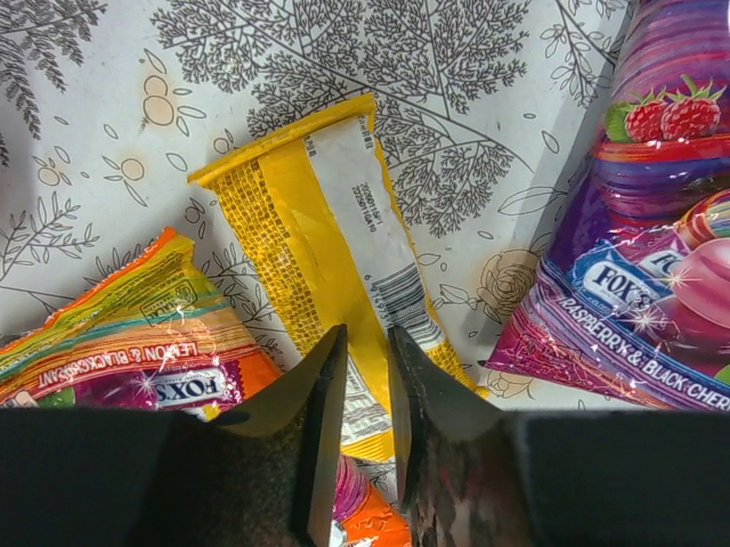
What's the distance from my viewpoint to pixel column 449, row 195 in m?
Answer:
about 0.156 meters
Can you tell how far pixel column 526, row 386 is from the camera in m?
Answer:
about 0.179 meters
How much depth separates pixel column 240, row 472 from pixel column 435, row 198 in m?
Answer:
about 0.117 meters
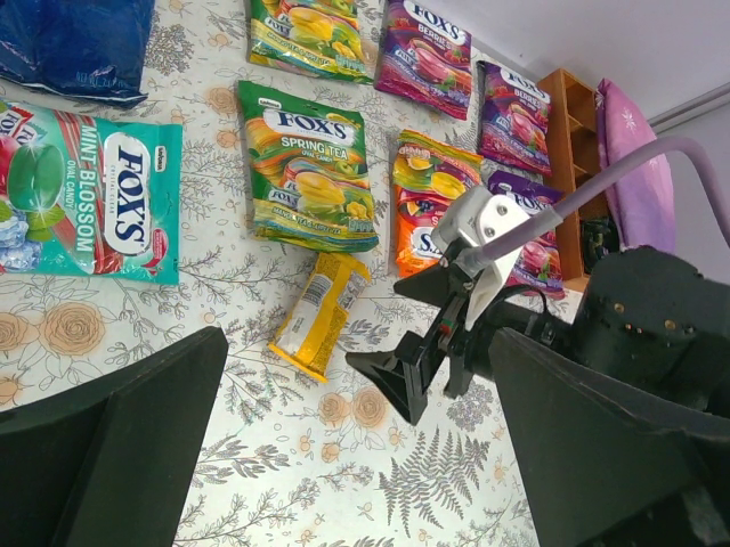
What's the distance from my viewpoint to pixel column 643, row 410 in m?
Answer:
about 0.079 meters
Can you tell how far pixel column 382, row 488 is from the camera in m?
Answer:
about 0.425 meters
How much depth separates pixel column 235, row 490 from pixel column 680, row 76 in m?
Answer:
about 0.423 meters
